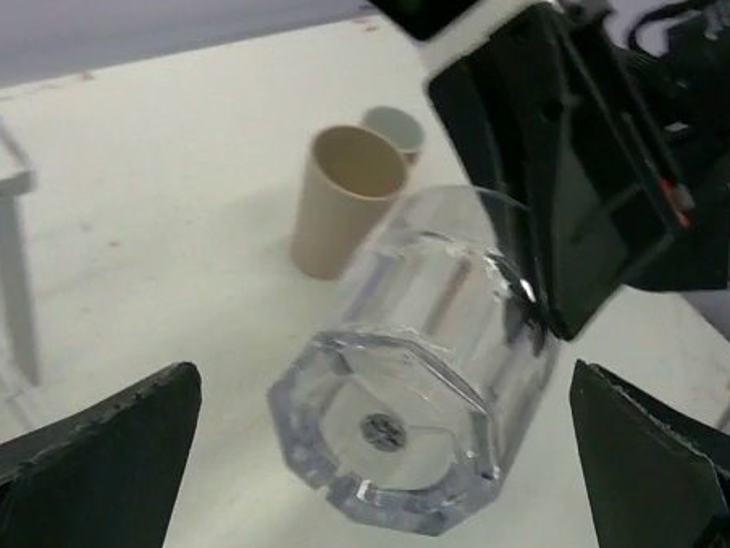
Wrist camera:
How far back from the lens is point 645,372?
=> 66.6 cm
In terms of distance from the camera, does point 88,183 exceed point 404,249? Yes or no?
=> yes
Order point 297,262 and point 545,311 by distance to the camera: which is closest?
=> point 545,311
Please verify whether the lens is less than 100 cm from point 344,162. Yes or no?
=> yes
